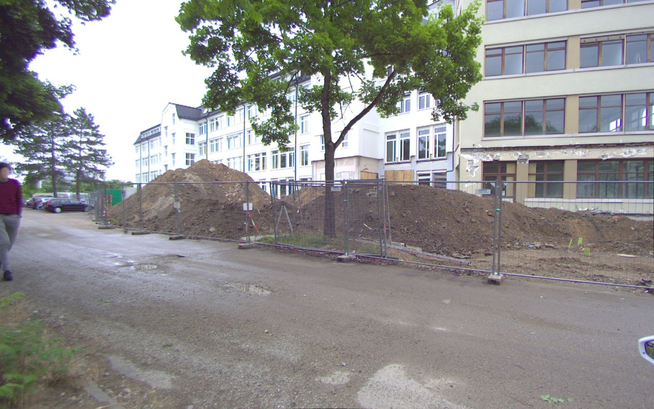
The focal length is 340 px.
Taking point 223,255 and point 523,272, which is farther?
point 223,255

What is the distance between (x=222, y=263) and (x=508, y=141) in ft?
75.2

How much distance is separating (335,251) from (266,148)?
1709 inches

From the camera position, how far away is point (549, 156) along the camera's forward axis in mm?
23264

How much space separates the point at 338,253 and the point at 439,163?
84.4ft

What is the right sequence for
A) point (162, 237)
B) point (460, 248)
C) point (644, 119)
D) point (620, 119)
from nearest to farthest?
point (460, 248) → point (162, 237) → point (620, 119) → point (644, 119)

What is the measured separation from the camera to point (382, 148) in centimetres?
3588

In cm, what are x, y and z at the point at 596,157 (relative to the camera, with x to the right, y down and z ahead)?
(1803, -319, 2265)

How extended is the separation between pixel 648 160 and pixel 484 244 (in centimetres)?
2054

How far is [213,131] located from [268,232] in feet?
179

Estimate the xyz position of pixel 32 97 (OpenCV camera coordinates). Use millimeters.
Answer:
(-11822, -4157, 13342)

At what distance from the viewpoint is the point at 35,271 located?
626 centimetres

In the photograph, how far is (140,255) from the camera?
831 centimetres

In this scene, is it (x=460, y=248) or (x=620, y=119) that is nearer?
(x=460, y=248)

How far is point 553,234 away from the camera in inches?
548

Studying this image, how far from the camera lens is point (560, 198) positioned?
23.1 metres

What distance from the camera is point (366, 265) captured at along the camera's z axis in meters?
7.85

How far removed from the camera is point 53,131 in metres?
52.9

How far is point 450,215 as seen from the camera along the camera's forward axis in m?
12.5

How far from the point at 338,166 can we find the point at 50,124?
49.6 m

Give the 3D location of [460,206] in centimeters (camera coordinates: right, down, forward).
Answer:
(511, -3, 1314)

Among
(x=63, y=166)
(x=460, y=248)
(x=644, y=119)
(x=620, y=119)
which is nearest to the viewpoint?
(x=460, y=248)

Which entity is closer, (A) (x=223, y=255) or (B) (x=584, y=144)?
(A) (x=223, y=255)
